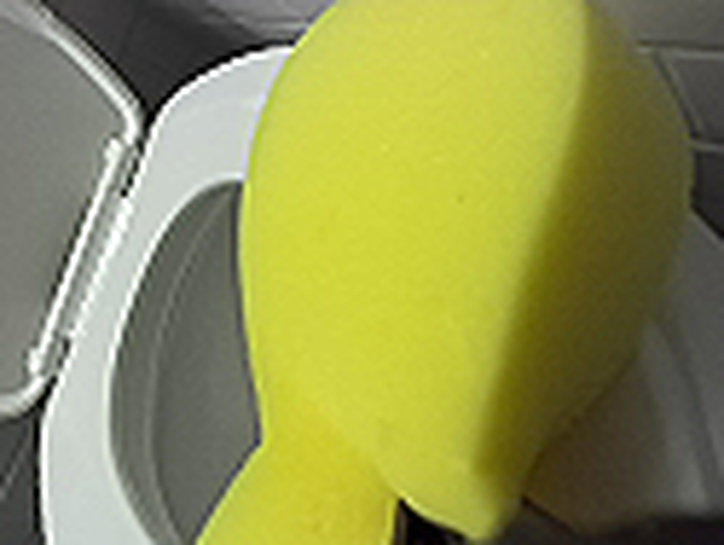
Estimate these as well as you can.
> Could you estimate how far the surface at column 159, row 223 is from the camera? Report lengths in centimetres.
approximately 38.1cm
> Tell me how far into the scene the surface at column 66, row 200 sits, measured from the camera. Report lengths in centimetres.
approximately 41.2cm
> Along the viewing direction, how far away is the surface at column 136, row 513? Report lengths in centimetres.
approximately 31.2cm
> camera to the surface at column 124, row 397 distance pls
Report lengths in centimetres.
approximately 38.4cm
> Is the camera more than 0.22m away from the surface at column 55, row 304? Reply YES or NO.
YES
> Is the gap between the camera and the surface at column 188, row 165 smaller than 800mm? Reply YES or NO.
YES
